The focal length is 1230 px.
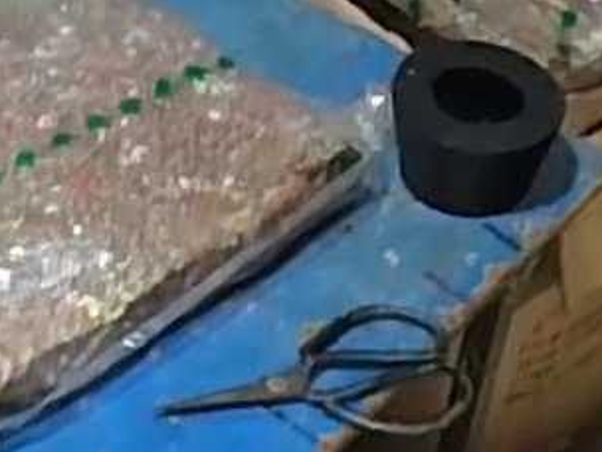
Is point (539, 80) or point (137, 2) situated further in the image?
point (137, 2)

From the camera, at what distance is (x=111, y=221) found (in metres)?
0.80

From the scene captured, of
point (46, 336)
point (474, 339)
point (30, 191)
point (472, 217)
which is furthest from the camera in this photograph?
point (474, 339)

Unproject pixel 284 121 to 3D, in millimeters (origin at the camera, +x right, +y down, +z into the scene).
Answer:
(-12, -75, 889)

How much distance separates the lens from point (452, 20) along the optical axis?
3.648 feet

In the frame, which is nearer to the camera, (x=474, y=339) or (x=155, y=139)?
(x=155, y=139)

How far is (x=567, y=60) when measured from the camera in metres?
1.03

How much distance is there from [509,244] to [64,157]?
0.32 m

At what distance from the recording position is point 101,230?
79.7cm

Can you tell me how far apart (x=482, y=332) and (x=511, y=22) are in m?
0.27

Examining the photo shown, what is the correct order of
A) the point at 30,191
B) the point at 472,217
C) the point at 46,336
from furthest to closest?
the point at 472,217 > the point at 30,191 > the point at 46,336

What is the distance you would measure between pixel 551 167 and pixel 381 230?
5.65 inches

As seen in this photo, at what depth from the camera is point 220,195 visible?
0.82 metres

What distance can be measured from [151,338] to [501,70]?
32.6 cm

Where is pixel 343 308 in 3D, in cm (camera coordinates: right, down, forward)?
(2.8, 5.4, 82.4)

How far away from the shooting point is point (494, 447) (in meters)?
1.41

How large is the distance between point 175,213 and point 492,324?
1.246 feet

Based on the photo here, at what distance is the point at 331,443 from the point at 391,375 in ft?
0.20

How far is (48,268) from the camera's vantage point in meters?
0.77

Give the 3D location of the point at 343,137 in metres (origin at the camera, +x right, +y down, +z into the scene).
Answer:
(0.031, -0.065, 0.908)

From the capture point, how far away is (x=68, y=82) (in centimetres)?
91.6

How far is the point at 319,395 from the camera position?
773 millimetres

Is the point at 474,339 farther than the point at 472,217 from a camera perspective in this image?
Yes
